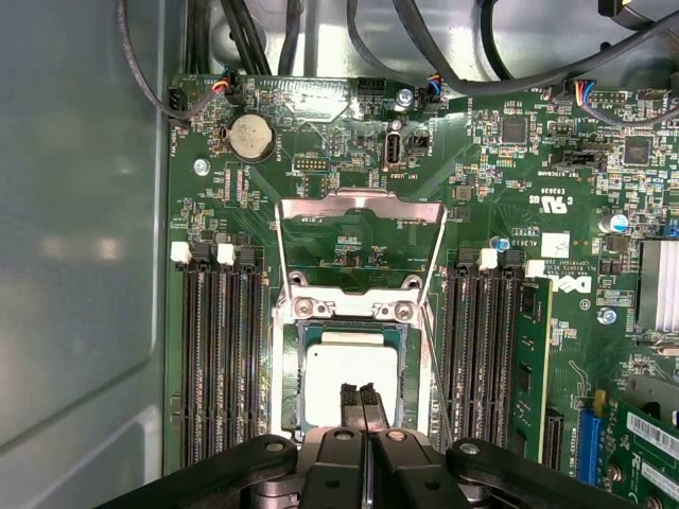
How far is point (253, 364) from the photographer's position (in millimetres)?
203

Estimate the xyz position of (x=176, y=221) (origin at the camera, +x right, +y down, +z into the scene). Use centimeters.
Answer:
(-7.7, -2.0, 20.2)

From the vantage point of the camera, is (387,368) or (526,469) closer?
(526,469)

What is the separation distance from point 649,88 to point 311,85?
15.9cm

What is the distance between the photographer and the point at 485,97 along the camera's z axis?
197mm

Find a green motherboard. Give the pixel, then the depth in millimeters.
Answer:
(498, 169), 199 millimeters

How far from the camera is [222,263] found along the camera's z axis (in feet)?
0.616

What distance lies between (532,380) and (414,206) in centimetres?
9.4

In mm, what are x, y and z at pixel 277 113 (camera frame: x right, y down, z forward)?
(-28, -70, 199)

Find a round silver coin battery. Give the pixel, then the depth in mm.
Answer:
(251, 135), 194 mm

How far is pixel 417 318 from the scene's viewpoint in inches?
7.82

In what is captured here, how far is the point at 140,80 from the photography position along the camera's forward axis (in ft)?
0.537

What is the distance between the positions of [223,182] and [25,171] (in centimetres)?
9.2

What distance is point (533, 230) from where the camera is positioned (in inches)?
7.86

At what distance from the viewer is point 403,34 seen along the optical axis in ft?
0.691

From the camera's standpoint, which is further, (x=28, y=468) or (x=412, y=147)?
(x=412, y=147)

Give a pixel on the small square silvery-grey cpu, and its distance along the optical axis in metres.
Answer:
[334, 366], 0.195 metres

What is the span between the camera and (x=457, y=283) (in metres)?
0.197

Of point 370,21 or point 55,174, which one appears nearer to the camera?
point 55,174

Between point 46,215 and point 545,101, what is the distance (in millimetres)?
208
